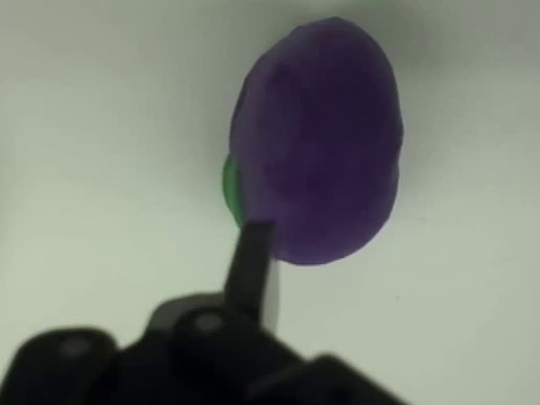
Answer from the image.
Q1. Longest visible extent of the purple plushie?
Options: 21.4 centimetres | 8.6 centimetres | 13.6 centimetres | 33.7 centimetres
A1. 8.6 centimetres

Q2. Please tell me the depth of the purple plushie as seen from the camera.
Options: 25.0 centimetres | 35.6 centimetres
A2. 25.0 centimetres

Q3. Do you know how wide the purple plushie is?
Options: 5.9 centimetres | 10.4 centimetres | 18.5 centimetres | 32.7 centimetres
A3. 5.9 centimetres

